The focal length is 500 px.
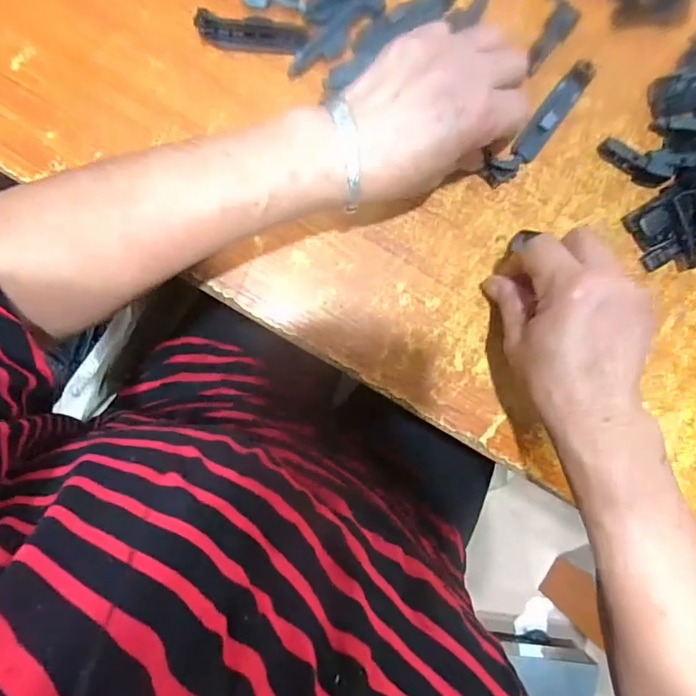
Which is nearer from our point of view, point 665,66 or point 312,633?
point 312,633

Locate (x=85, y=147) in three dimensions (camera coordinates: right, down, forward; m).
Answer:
(-0.181, -0.136, 0.346)

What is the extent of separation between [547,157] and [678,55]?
0.11m

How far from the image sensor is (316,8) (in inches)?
14.37

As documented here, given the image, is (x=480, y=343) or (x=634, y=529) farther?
(x=480, y=343)

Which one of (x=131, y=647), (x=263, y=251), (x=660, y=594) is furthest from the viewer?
(x=263, y=251)

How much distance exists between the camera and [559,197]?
38.7cm

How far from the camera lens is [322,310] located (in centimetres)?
36.5

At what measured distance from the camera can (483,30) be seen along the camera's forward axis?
1.039 ft

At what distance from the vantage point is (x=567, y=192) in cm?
38.7

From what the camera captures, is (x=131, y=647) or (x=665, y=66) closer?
(x=131, y=647)

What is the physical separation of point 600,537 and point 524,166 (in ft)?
0.83

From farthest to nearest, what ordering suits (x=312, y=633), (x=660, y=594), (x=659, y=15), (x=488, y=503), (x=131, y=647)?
(x=488, y=503) > (x=659, y=15) > (x=660, y=594) > (x=312, y=633) > (x=131, y=647)

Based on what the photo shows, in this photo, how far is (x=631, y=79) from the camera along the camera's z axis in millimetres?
394

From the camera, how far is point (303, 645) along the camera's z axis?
0.598 feet

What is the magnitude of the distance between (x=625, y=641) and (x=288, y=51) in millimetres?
422

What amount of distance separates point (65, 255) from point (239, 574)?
176 millimetres

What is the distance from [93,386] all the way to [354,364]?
0.25 meters

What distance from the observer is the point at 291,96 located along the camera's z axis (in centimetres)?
37.0

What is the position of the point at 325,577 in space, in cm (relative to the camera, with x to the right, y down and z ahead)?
(-1.1, 10.4, 21.9)

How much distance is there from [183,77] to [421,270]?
8.35 inches

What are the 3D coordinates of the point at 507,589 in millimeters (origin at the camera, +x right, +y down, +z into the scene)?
(318, 489, 1001)

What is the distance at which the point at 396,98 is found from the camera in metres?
0.29
